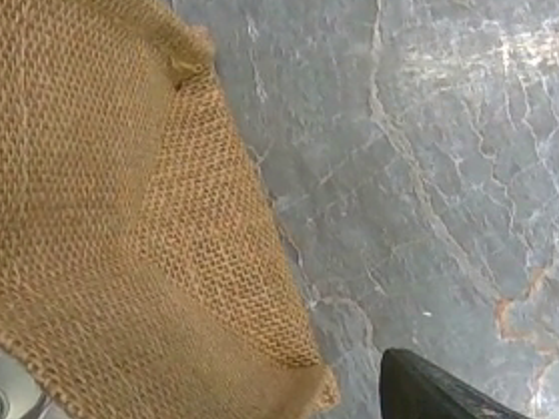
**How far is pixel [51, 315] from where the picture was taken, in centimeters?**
13.9 centimeters

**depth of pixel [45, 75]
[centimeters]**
15.5 centimeters

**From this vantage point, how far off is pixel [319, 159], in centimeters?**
27.3 centimeters

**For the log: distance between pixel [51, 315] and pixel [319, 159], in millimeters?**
149 millimeters

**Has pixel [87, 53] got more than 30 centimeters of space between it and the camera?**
No

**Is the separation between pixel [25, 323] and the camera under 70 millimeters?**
No

